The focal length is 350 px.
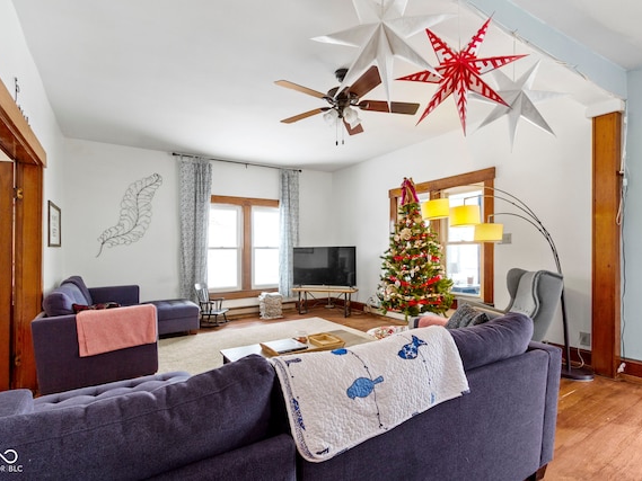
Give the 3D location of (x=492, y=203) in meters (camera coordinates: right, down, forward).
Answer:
(2.07, -0.45, 4.17)

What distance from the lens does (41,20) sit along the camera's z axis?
7.80ft

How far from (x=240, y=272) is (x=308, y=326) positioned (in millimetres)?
1760

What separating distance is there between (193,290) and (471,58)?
506 centimetres

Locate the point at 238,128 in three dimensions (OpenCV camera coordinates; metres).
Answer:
(-1.03, -1.41, 4.46)

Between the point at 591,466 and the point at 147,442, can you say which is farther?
the point at 591,466

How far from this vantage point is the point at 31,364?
9.87 ft

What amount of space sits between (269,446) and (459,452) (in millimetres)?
838

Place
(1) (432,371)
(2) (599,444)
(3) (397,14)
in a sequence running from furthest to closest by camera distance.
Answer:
1. (2) (599,444)
2. (3) (397,14)
3. (1) (432,371)

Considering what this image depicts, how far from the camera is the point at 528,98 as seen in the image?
225cm

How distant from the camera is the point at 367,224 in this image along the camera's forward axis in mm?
6219

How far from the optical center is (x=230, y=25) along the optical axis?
2.42 m

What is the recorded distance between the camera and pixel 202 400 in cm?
91

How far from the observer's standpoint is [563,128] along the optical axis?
3.48 m

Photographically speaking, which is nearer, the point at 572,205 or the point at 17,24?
the point at 17,24

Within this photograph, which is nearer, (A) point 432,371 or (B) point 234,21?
(A) point 432,371

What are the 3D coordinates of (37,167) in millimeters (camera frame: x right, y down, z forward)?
(-2421, -628, 3082)

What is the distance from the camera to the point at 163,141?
16.5 feet

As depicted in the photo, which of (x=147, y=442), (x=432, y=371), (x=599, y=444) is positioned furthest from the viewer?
(x=599, y=444)

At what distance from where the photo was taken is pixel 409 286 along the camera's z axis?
3.99 metres

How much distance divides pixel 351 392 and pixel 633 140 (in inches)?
139

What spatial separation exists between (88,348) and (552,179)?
4.53 m

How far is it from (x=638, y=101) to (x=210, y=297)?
19.1 ft
